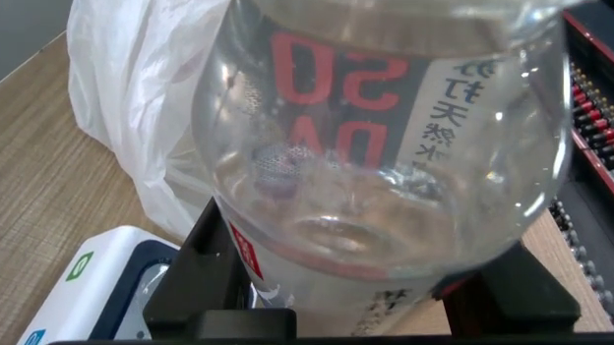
- distance camera the surface at x=32, y=282
(A) 5.1 inches
(B) 7.6 inches
(C) 11.1 inches
(D) 3.5 inches
- B
- distance camera the surface at x=157, y=245
(A) 7.9 inches
(B) 15.5 inches
- A
- distance camera the scanner at x=101, y=289
(A) 6.7 inches
(B) 2.6 inches
(C) 10.8 inches
(D) 4.2 inches
- A
- distance camera the surface at x=590, y=242
(A) 139.8 inches
(B) 608.5 inches
(C) 67.0 inches
(D) 291.7 inches
- C
- distance camera the surface at x=22, y=316
(A) 7.2 inches
(B) 2.7 inches
(C) 1.6 inches
(D) 4.4 inches
- A
